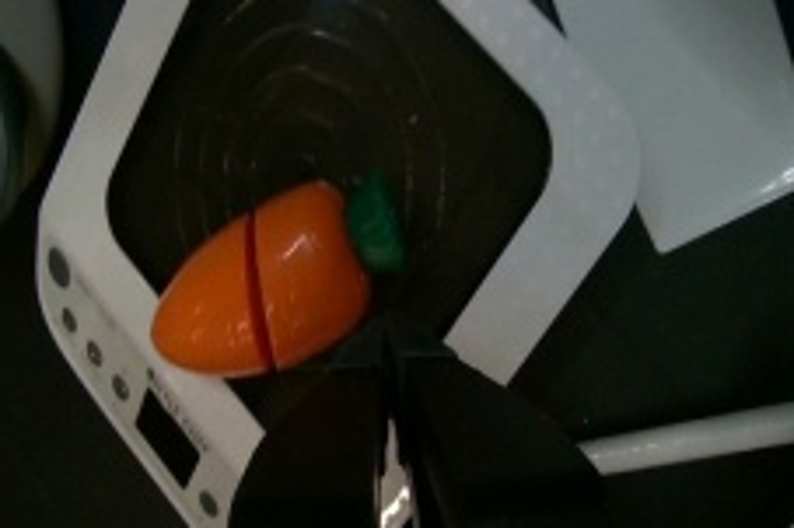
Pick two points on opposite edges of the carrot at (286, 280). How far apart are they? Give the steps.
Actual size ≈ 8.0 cm
Opposite edges: (163, 351), (388, 223)
Apparent size = √((388 − 163)² + (351 − 223)²) = 259 px
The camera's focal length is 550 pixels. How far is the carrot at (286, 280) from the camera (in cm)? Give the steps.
Distance from the camera = focal length × actual size / apparent size = 550 × 8.0 / 259 = 17.0 cm
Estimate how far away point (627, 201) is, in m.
0.143
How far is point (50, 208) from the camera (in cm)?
20.4
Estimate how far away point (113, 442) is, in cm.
24.6
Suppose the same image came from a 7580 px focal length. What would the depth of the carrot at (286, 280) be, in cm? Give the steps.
Distance from the camera = focal length × actual size / apparent size = 7580 × 8.0 / 259 = 234.1 cm
